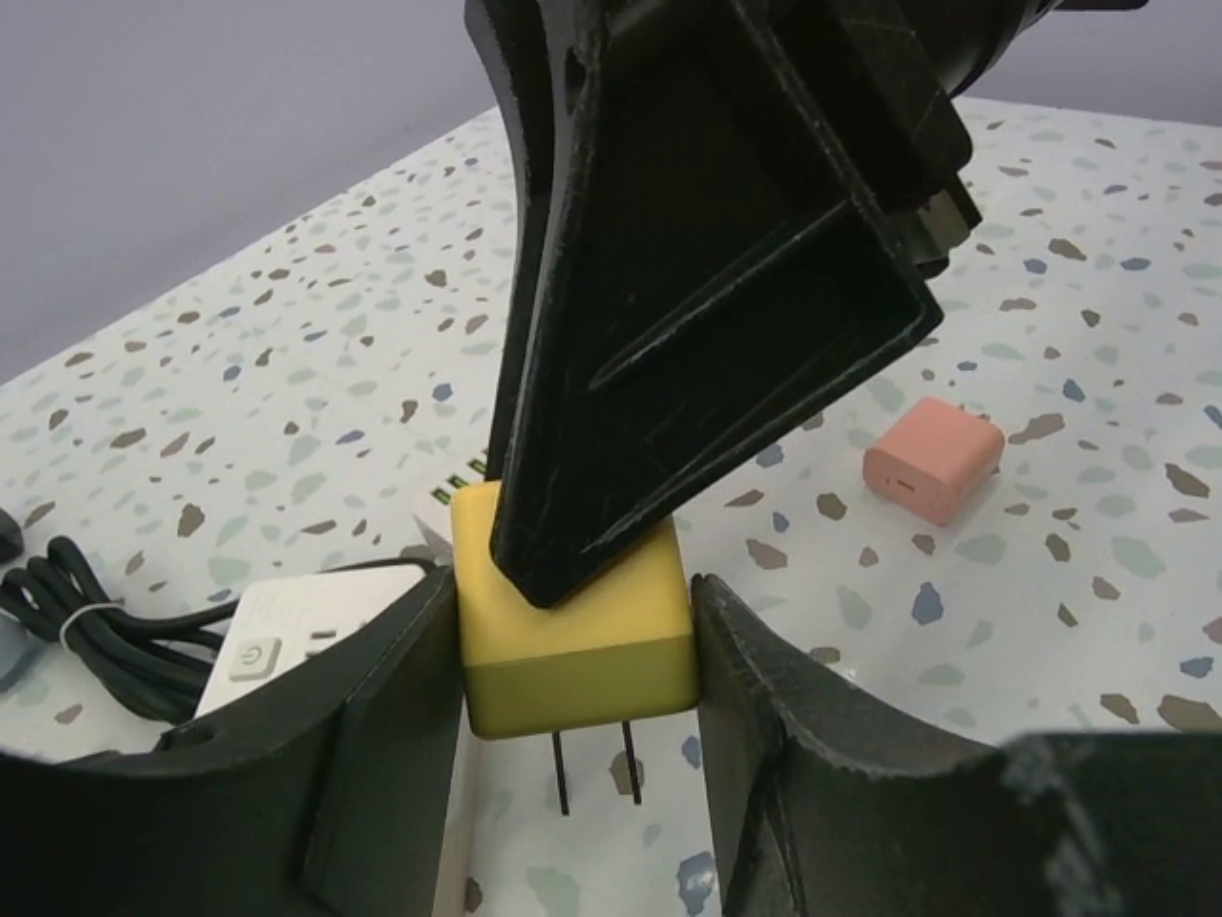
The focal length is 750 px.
If this photo were rotated a quarter turn counterclockwise, would the pink charger end up above or below the yellow plug?
Answer: above
In a depth visualization where nearer surfaces are drawn brighter, which would appear brighter, the yellow plug or the pink charger?
Answer: the yellow plug
If a vertical crop line were drawn between the pink charger and the yellow plug, which side, right or left, should you keep to retain the pink charger?
Answer: right
Is the claim 'the yellow plug is nearer the camera than the pink charger' false?
Answer: no
